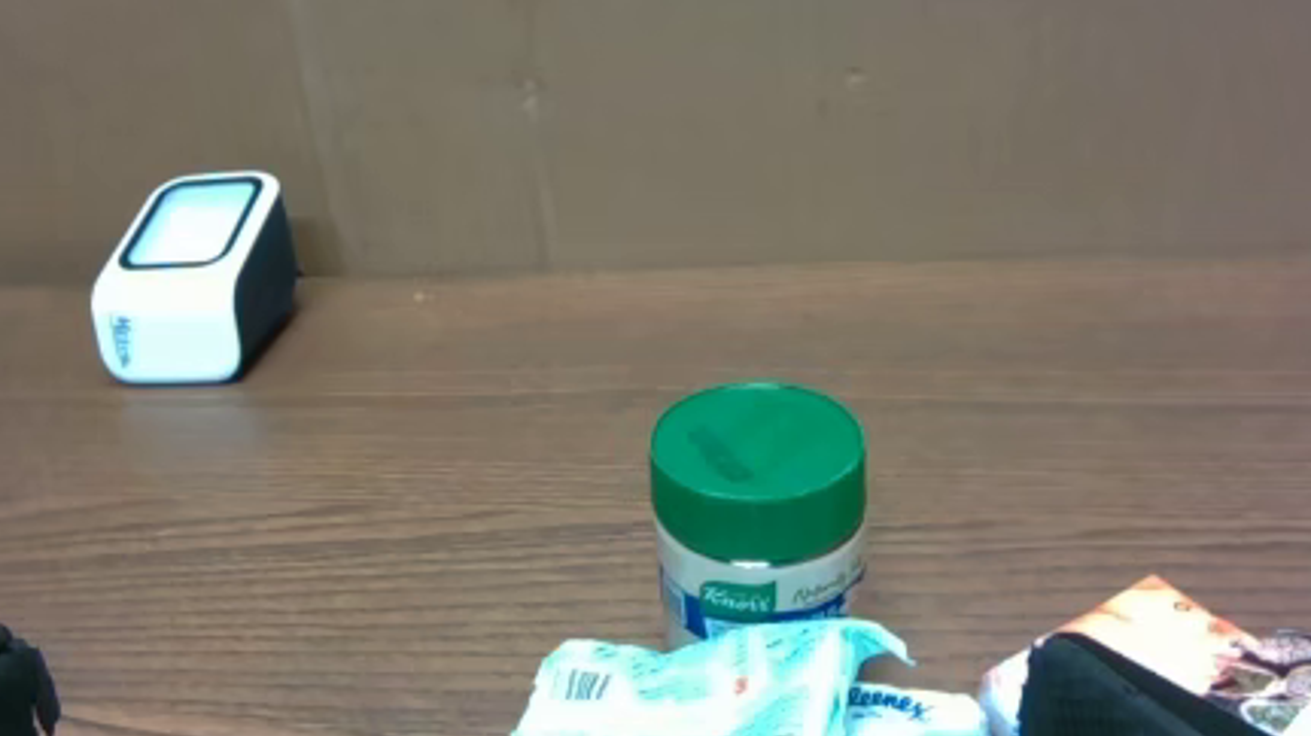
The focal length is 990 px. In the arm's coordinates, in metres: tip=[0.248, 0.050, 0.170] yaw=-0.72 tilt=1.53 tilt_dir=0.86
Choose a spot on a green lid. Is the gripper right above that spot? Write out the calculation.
Green lid: at (758, 442)
Going straight down, the gripper lands: below the image
Offset right in the image ≈ 0.051 m
Offset up in the image ≈ 0.183 m
Image right, in the arm's axes = (cos(yaw), sin(yaw)) = (cos(-0.72), sin(-0.72)) = (0.752, -0.659)
Image up, in the arm's axes = (-sin(yaw), cos(yaw)) = (0.659, 0.752)
Move = offset right × image right + offset up × image up = 0.051 × (0.752, -0.659) + 0.183 × (0.659, 0.752) = (0.159, 0.104) m
New position = tip + move = (0.248, 0.050) + (0.159, 0.104) = (0.407, 0.154) m
Length of the move = √(0.159² + 0.104²) = 0.190 m
Lined up (within 0.02 m)? 0.190 ≥ 0.02, so no
